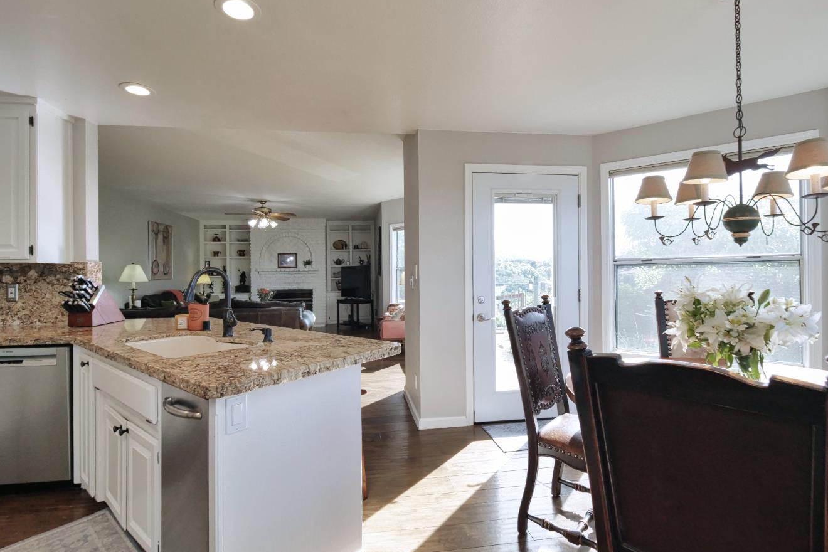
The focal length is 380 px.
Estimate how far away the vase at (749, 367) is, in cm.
168.0
